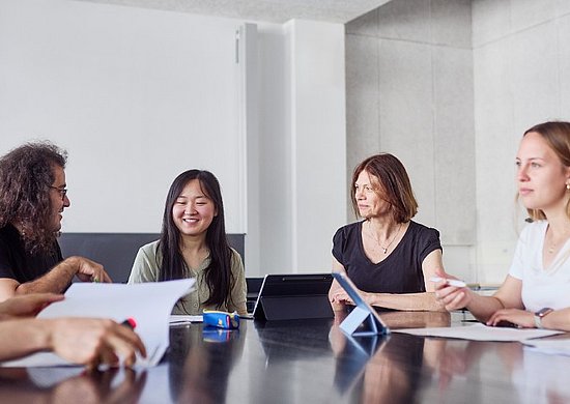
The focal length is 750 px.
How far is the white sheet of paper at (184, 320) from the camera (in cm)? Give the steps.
Edge pixels: (169, 320), (203, 319)
True size ≈ 10.1 cm
Apparent size = √((203 - 169)² + (320 - 319)²) = 34 px
Depth = focal length × true size / apparent size = 750 × 10.1 / 34 = 222.8 cm
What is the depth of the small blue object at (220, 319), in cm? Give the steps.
Edge pixels: (202, 318), (239, 322)
True size ≈ 10.1 cm
Apparent size = √((239 - 202)² + (322 - 318)²) = 37 px
Depth = focal length × true size / apparent size = 750 × 10.1 / 37 = 204.7 cm
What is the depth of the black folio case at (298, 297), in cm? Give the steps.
Edge pixels: (253, 310), (332, 309)
True size ≈ 24.7 cm
Apparent size = √((332 - 253)² + (310 - 309)²) = 79 px
Depth = focal length × true size / apparent size = 750 × 24.7 / 79 = 234.5 cm
